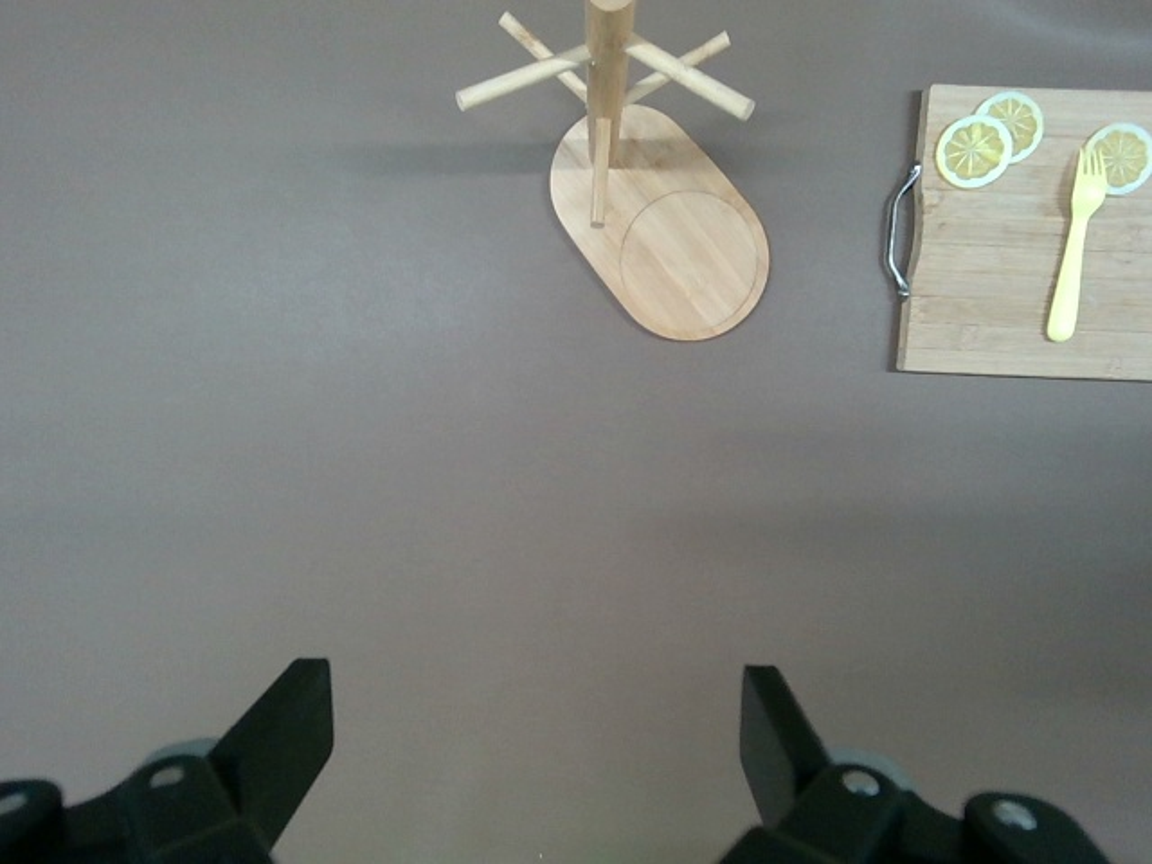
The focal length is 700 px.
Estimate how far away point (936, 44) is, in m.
0.58
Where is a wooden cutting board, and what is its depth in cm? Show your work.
Position in the image: (985, 243)
Opposite edges: (1023, 376), (1035, 88)
Size in pixels = sqrt((1035 - 1023)**2 + (376 - 88)**2) = 288 px
Actual size ~ 23.9 cm
Distance = focal length * actual size / size in pixels = 700 * 23.9 / 288 = 58.1 cm
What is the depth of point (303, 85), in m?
0.60
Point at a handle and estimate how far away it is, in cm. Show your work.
Position in the image: (1066, 301)
Opposite edges: (1058, 340), (1080, 220)
Size in pixels = sqrt((1080 - 1058)**2 + (340 - 220)**2) = 122 px
Actual size ~ 10.1 cm
Distance = focal length * actual size / size in pixels = 700 * 10.1 / 122 = 58.0 cm
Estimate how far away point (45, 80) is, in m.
0.60
